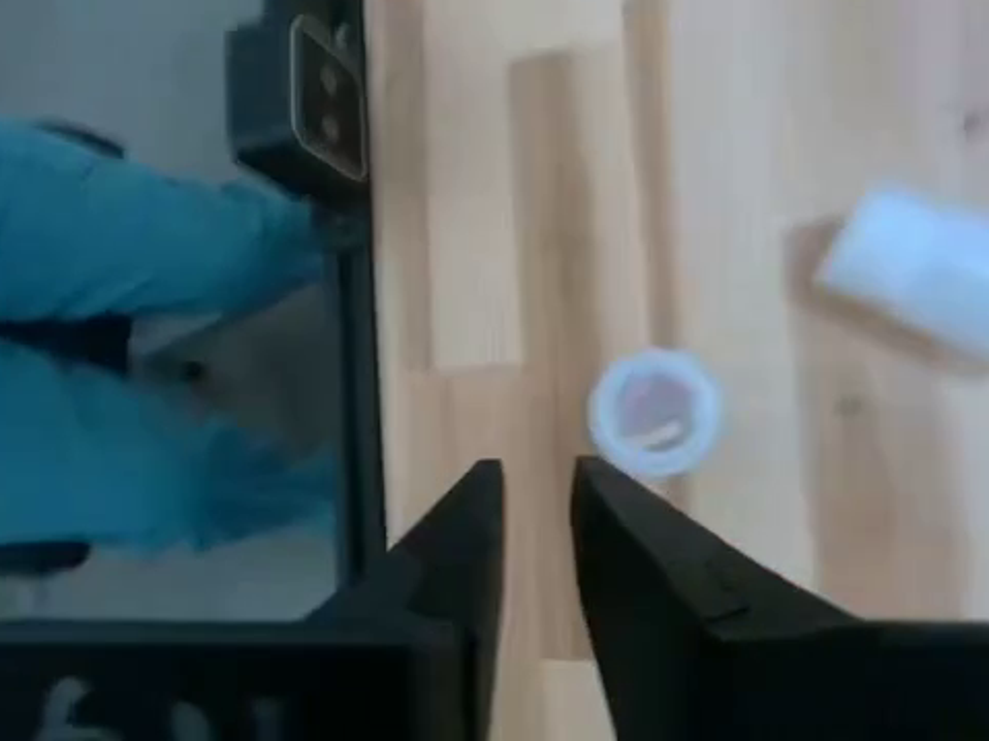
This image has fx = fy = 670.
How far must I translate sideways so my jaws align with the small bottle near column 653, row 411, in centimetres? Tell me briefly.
Roughly 3.4 centimetres right.
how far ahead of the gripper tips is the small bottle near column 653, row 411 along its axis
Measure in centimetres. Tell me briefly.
Approx. 5.7 centimetres.
